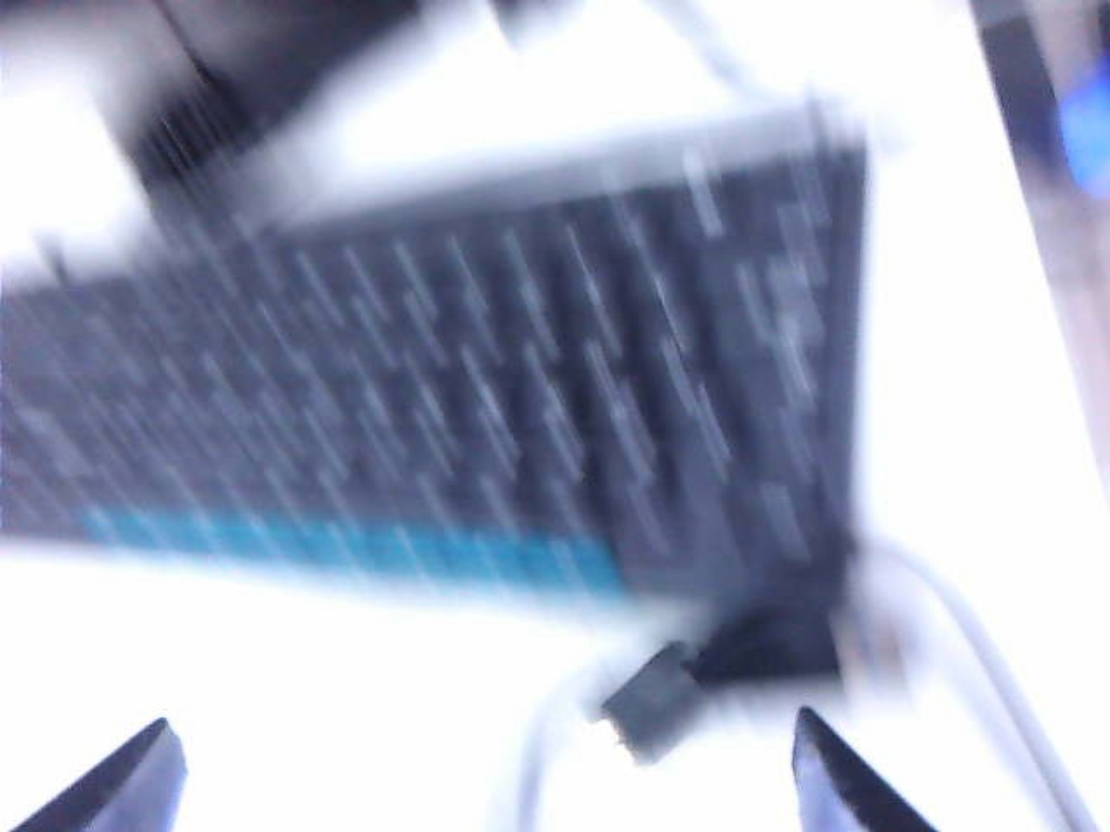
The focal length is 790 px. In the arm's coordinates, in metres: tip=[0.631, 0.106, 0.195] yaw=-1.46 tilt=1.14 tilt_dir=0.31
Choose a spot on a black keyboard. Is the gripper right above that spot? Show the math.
Black keyboard: at (587, 394)
Where the gripper would land: (699, 804)
Offset right in the image: about -0.016 m
Offset up in the image: about 0.092 m
Image right, in the arm's axes = (cos(yaw), sin(yaw)) = (cos(-1.46), sin(-1.46)) = (0.111, -0.994)
Image up, in the arm's axes = (-sin(yaw), cos(yaw)) = (0.994, 0.111)
Move = offset right * image right + offset up * image up = -0.016 * (0.111, -0.994) + 0.092 * (0.994, 0.111) = (0.090, 0.026) m
New position = tip + move = (0.631, 0.106) + (0.090, 0.026) = (0.721, 0.132) m
Length of the move = sqrt(0.090^2 + 0.026^2) = 0.094 m
Lined up (within 0.02 m)? 0.094 >= 0.02, so no
